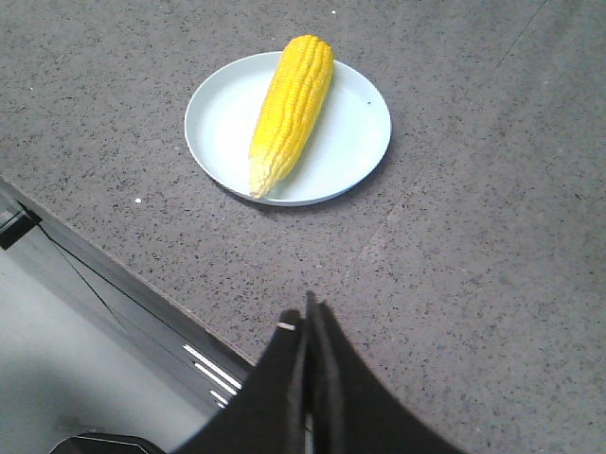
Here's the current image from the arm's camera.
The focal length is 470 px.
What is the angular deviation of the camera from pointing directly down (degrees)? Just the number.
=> 32
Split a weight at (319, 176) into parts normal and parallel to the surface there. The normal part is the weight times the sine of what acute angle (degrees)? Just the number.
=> 87
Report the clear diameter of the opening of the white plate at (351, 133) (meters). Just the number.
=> 0.18
